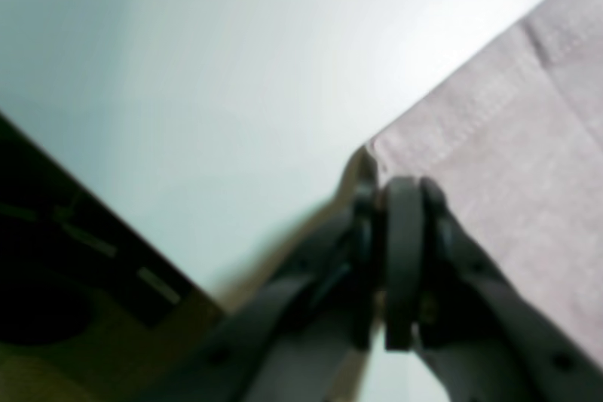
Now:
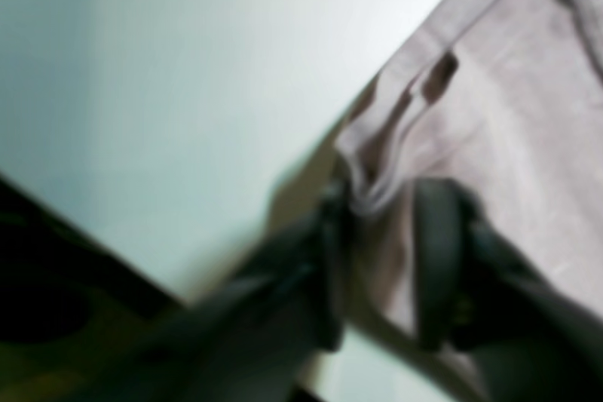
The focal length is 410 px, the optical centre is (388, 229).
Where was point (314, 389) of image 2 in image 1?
out of view
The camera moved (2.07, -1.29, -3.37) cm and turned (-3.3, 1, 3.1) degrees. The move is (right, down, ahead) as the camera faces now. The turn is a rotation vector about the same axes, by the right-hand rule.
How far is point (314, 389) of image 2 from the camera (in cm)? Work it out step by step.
Same point in image 1: out of view, so can't triangulate
Depth by eye ≈ 15.4 cm
